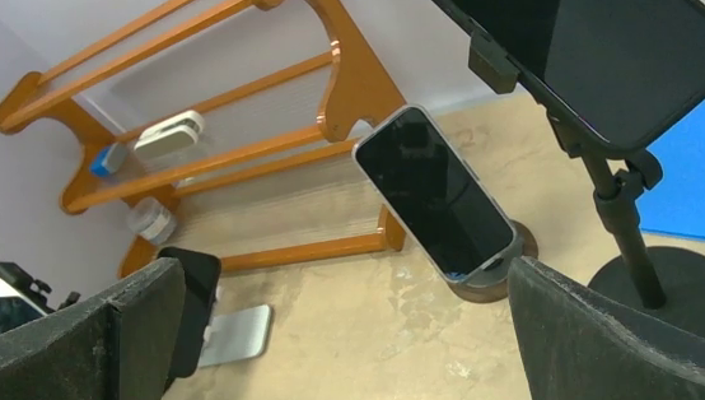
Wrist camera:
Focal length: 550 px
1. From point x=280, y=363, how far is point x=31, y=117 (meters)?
About 0.460 m.
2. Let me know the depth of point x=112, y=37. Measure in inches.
About 27.4 in.
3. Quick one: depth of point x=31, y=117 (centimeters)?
About 71.7 cm.
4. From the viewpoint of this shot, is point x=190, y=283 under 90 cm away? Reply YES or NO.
YES.
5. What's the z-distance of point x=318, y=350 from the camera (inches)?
About 23.0 in.
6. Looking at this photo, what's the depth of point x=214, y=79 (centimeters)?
About 77.1 cm.
